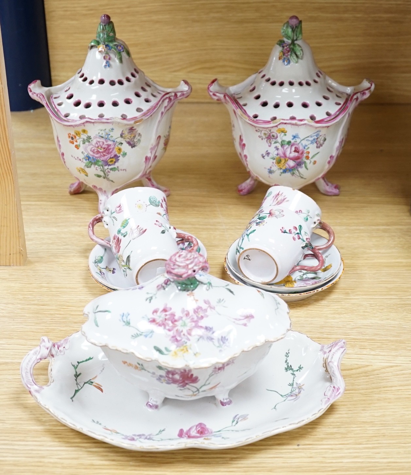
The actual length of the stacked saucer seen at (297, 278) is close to 11.8 cm.
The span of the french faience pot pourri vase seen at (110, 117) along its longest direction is 22.2 cm.
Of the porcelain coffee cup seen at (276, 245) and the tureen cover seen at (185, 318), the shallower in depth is the tureen cover.
